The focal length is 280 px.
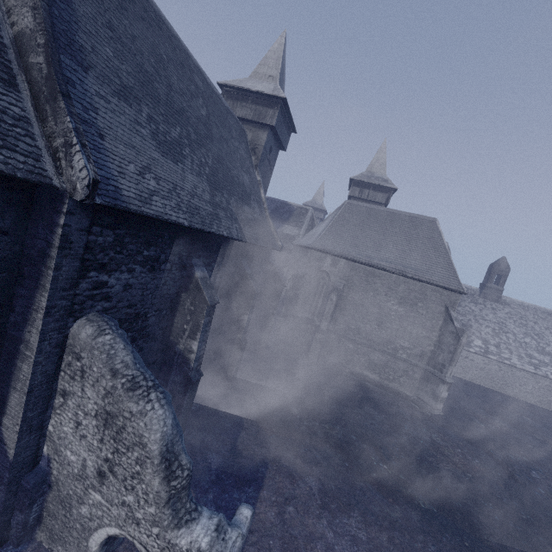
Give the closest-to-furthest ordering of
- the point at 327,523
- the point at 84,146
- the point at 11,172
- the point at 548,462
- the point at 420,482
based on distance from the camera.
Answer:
the point at 11,172, the point at 84,146, the point at 327,523, the point at 420,482, the point at 548,462

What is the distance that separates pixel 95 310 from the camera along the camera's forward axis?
571cm

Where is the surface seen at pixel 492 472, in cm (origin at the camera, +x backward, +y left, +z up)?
(-1279, -1001, -909)

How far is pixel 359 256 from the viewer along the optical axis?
62.9 ft

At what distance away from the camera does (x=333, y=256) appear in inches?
781

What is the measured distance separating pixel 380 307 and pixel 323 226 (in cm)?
764

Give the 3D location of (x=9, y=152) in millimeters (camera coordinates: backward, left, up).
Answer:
(-3826, 3689, 1716)

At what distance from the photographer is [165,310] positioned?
8.12 meters

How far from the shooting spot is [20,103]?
4.30 metres

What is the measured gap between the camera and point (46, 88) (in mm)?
4453

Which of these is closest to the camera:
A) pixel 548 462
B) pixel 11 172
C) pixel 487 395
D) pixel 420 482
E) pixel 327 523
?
pixel 11 172

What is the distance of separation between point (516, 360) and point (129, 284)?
33.5 metres

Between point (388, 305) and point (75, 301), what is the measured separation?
56.9 ft

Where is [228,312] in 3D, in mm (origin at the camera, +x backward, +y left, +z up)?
(-12977, 2210, -1723)

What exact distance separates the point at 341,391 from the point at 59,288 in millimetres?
15387

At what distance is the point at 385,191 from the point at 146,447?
27065 mm

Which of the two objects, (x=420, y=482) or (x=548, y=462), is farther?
(x=548, y=462)

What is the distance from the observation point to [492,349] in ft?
87.5

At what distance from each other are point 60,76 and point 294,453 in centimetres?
1209

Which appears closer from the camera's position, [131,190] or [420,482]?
[131,190]

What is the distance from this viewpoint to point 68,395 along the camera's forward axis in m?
5.30

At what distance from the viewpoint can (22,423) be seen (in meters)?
4.96
